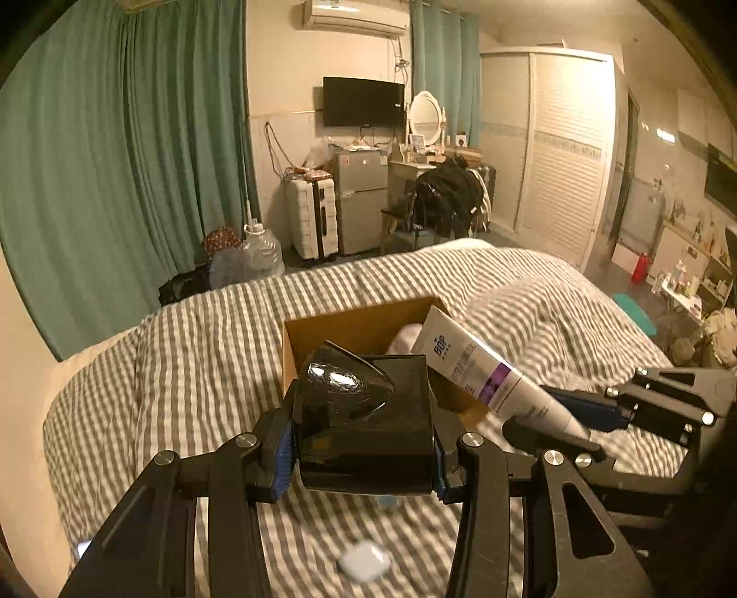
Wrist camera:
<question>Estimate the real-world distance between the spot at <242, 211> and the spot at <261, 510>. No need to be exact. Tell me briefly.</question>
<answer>They're about 2.2 m apart.</answer>
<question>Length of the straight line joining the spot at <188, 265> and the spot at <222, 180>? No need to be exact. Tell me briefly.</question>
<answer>Close to 0.7 m.</answer>
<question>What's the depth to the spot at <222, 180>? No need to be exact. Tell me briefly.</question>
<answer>Its depth is about 1.9 m.</answer>
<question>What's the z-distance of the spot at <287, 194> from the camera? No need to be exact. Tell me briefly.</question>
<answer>Depth: 2.0 m.</answer>
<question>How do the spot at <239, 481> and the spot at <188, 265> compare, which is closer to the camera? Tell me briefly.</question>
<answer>The spot at <239, 481>, I think.</answer>
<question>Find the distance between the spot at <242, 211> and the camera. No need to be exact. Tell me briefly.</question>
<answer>Somewhere near 2.1 m.</answer>
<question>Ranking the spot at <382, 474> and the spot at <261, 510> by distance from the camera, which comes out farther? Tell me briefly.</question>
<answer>That's the spot at <261, 510>.</answer>
